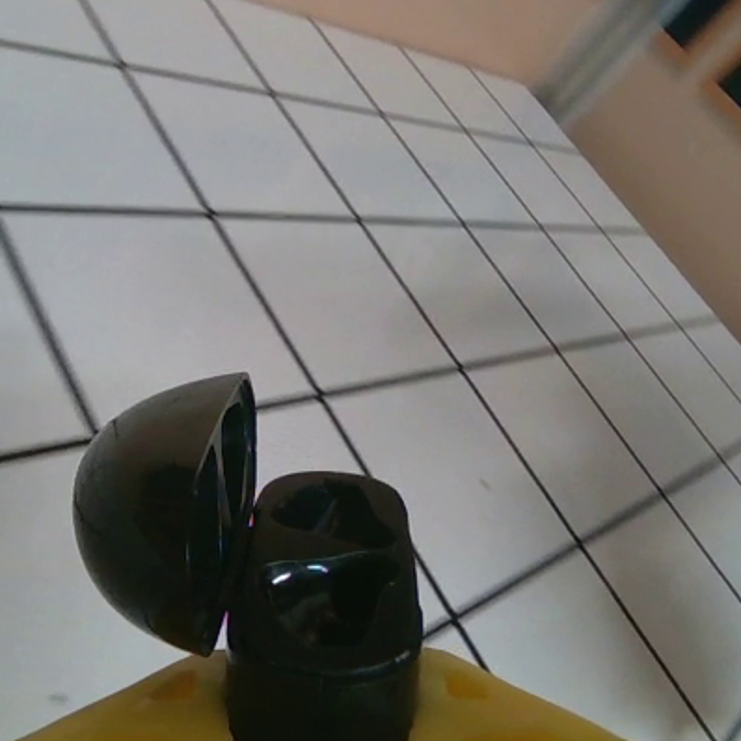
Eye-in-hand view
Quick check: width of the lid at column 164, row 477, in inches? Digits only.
0.8
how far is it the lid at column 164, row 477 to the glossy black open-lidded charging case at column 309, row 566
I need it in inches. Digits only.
0.7
